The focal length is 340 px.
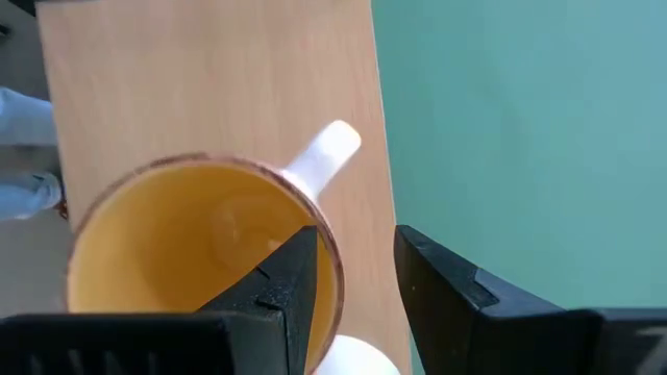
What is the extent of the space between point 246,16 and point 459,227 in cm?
29.1

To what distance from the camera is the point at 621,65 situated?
366 mm

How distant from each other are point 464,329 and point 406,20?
0.358 meters

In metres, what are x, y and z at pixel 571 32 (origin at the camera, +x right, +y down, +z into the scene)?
(0.260, -0.167, 0.362)

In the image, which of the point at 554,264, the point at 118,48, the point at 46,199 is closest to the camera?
the point at 118,48

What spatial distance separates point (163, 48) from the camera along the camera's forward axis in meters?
0.198

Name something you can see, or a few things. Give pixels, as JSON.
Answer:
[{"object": "orange mug", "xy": [203, 245]}]

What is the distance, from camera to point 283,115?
0.205 m

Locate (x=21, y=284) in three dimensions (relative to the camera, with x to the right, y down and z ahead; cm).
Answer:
(-104.6, 33.0, 113.4)

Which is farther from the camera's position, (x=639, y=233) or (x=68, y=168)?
(x=639, y=233)

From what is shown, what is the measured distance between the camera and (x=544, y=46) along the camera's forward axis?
361mm

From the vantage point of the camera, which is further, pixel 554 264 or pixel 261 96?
pixel 554 264

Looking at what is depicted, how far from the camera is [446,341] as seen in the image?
7.0 centimetres

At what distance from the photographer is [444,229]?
14.44 inches

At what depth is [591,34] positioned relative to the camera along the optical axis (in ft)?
1.191

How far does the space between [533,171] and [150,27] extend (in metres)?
0.376

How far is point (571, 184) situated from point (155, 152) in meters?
0.407

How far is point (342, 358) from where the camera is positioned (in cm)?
21.0
